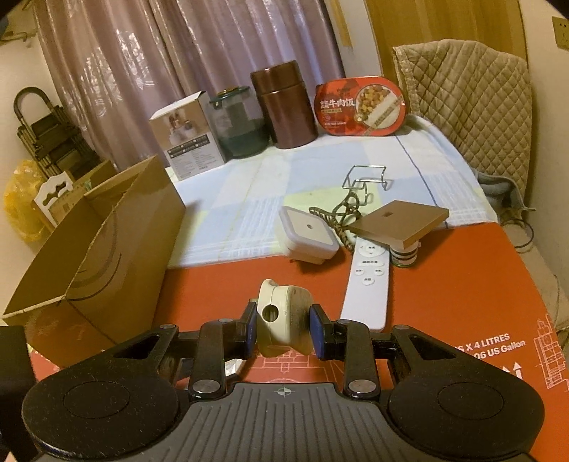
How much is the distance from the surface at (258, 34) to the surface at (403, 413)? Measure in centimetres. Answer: 153.9 centimeters
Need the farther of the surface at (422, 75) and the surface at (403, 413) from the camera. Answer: the surface at (422, 75)
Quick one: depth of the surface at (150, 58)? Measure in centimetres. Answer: 113.7 centimeters
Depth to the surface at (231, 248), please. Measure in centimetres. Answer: 37.2 centimeters
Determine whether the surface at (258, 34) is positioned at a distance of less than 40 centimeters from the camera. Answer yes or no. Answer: no
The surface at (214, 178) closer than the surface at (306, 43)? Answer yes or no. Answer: yes
